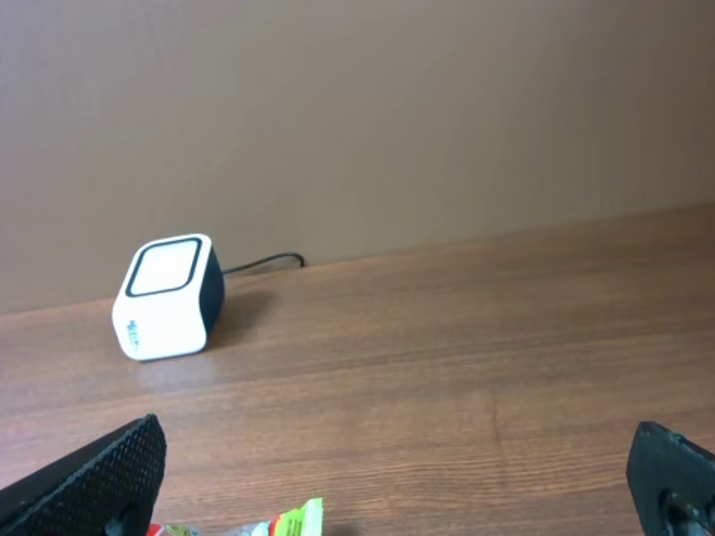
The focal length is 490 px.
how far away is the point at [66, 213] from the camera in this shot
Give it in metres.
Estimated at 0.629 metres.

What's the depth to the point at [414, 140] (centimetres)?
Somewhere near 55.8 centimetres.

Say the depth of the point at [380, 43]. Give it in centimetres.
Around 51.4 centimetres.

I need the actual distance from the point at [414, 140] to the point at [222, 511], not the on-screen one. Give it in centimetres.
I get 41.8 centimetres.

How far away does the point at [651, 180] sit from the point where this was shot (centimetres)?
The depth is 55.9 centimetres.

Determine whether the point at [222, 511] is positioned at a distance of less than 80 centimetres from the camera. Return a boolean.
true

